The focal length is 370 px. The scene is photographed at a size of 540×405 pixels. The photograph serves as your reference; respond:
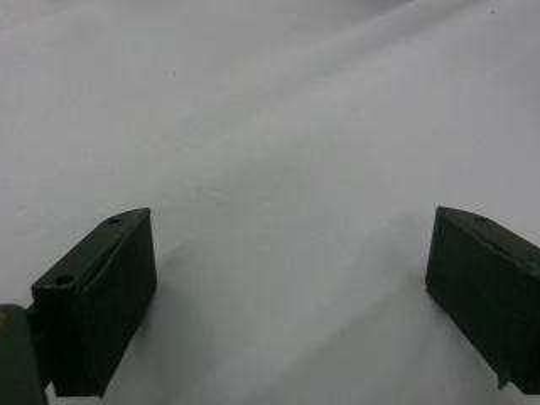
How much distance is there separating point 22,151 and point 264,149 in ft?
0.286

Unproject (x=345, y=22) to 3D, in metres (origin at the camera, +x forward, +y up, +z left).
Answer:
(0.177, 0.087, -0.036)

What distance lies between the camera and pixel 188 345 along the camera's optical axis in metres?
0.097

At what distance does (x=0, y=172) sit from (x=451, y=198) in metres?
0.155

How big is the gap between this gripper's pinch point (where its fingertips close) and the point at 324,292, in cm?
2.2

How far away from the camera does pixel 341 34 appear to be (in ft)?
0.563

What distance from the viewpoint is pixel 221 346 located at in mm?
98

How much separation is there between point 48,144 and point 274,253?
0.093 metres

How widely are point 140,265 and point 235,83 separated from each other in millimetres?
95

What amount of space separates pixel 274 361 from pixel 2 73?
0.160 meters

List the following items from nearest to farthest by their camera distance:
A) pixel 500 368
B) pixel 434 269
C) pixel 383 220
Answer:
pixel 500 368 → pixel 434 269 → pixel 383 220

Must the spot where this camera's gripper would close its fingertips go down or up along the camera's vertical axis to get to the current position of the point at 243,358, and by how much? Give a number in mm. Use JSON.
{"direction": "down", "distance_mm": 34}

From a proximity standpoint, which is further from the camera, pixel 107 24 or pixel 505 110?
pixel 107 24

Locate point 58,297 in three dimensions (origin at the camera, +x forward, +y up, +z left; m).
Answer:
(0.060, -0.016, 0.035)

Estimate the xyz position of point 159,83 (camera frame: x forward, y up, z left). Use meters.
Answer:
(0.151, 0.049, 0.046)

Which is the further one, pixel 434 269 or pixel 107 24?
pixel 107 24

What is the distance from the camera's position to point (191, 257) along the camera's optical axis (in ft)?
0.361

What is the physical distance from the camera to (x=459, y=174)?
5.12 inches

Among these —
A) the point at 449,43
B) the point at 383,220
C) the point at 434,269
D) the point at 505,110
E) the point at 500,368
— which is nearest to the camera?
the point at 500,368

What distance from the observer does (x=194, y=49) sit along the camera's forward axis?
0.163 meters

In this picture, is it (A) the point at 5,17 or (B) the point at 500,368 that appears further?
(A) the point at 5,17

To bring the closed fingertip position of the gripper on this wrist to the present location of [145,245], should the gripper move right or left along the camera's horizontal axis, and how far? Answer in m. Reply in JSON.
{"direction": "left", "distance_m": 0.037}

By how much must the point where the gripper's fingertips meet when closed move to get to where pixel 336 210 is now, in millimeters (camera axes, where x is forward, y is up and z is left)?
(7, 5, -14)

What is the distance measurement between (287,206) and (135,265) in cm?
5.5

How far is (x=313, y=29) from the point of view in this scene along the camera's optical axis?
17.3cm

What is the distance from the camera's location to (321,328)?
0.101 m

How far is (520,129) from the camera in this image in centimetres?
14.3
